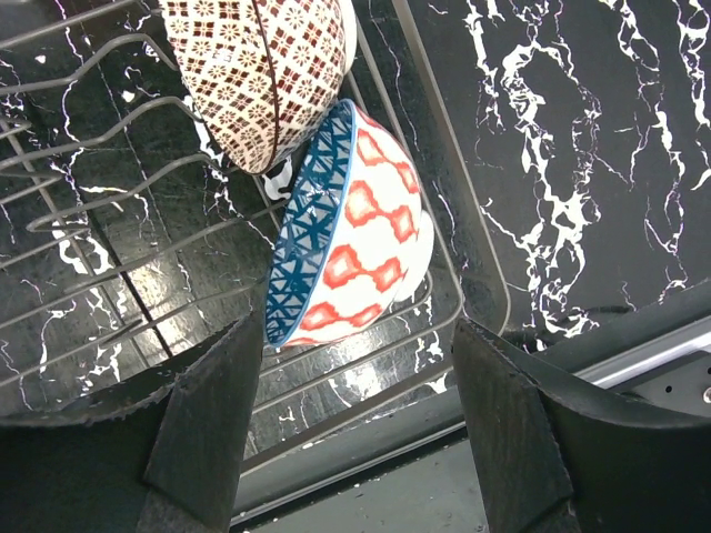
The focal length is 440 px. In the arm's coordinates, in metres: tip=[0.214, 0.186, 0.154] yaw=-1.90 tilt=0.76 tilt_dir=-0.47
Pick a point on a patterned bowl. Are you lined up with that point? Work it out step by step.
Patterned bowl: at (347, 224)
Going straight down, the gripper lands at: (328, 274)
Error right in the image ~ 0.001 m
Error up in the image ~ 0.035 m
Image right, in the arm's axes = (cos(yaw), sin(yaw)) = (cos(-1.90), sin(-1.90)) = (-0.323, -0.946)
Image up, in the arm's axes = (-sin(yaw), cos(yaw)) = (0.946, -0.323)
Move = error right * image right + error up * image up = 0.001 * (-0.323, -0.946) + 0.035 * (0.946, -0.323) = (0.033, -0.012) m
Target = tip + move = (0.214, 0.186) + (0.033, -0.012) = (0.247, 0.174) m
Distance to move = sqrt(0.033**2 + (-0.012)**2) = 0.035 m
Lined up (within 0.02 m)? 0.035 >= 0.02, so no
